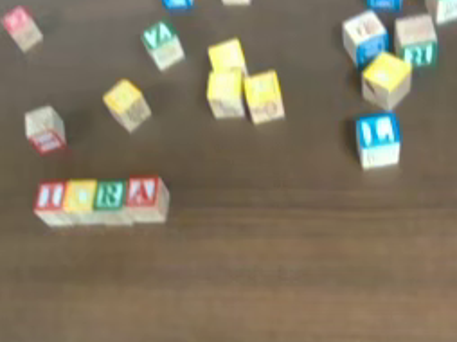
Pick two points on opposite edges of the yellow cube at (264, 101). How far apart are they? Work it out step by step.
Actual size ≈ 4.0 cm
Edge pixels: (258, 75), (269, 119)
Size in the image = √((269 - 258)² + (119 - 75)²) = 45 px
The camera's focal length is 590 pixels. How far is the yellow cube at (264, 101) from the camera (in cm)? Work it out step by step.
Depth = focal length · actual size / size in the image = 590 · 4.0 / 45 = 52.4 cm
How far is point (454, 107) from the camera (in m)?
0.50
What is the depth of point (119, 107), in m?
0.57
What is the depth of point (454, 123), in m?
0.49
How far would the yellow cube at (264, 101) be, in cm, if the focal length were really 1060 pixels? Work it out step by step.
Depth = focal length · actual size / size in the image = 1060 · 4.0 / 45 = 94.2 cm
